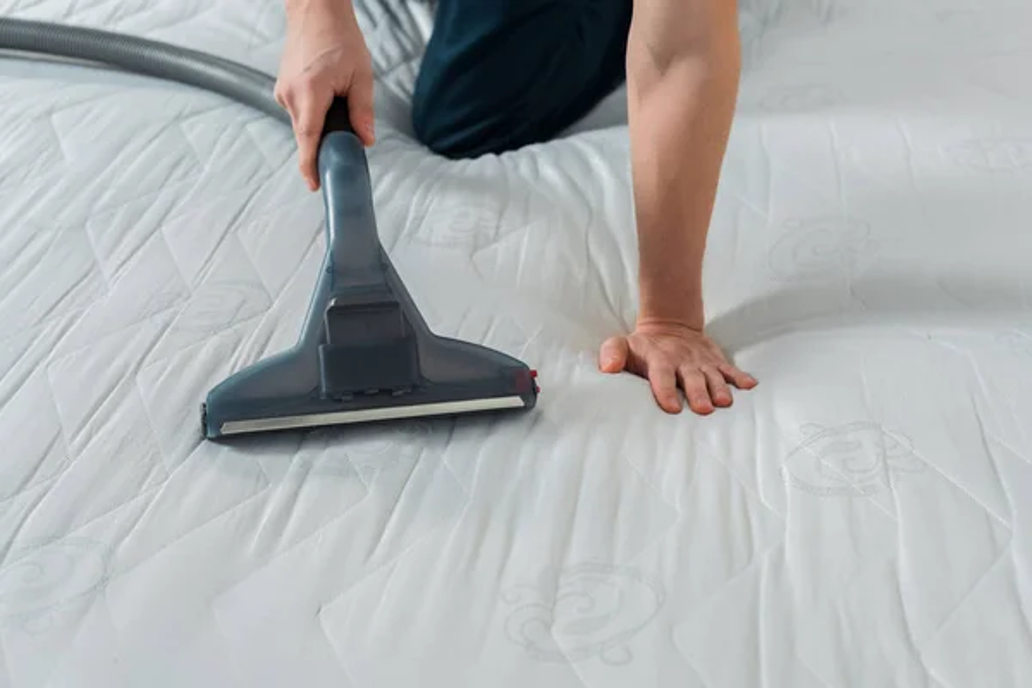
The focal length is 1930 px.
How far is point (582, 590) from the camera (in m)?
1.436
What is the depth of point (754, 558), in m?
1.461
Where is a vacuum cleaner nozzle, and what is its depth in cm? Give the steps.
Position in the image: (363, 332)
Endpoints: (332, 105), (377, 418)
Apparent span = √((377 − 332)² + (418 − 105)²) = 316 px
True span ≈ 26.0 cm
Depth = focal length × true span / apparent span = 1930 × 26.0 / 316 = 158.8 cm
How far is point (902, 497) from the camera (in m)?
1.508
